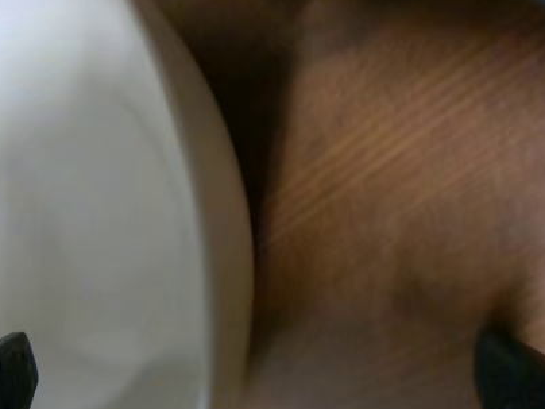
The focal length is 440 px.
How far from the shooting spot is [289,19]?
0.11m

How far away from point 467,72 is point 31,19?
0.14 m

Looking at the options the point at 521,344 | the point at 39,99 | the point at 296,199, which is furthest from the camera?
the point at 39,99

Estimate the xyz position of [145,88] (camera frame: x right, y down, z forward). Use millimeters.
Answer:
(-39, -36, 132)

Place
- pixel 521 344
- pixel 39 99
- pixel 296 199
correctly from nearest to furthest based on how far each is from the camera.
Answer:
pixel 521 344 → pixel 296 199 → pixel 39 99

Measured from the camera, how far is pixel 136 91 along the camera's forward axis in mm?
134

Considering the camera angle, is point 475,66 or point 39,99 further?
point 39,99

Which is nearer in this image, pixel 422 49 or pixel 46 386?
pixel 422 49

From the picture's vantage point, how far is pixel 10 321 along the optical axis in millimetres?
174

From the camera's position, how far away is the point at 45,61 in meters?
0.15

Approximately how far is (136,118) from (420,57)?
8.4 centimetres

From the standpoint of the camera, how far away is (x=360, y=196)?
0.11m

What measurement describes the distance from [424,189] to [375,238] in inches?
0.65

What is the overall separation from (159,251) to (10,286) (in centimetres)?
8.2

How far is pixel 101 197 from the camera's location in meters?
0.15

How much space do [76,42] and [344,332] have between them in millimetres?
123

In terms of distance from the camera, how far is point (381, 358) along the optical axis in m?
0.11

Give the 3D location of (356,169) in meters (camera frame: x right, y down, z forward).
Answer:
(0.021, -0.009, 0.110)

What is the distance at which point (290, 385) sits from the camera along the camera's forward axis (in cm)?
12.4

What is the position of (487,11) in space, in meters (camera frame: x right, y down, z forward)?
(0.046, -0.041, 0.095)

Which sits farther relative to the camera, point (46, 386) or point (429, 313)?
point (46, 386)

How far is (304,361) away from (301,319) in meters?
0.01

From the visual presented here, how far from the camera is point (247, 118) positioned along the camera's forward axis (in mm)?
122
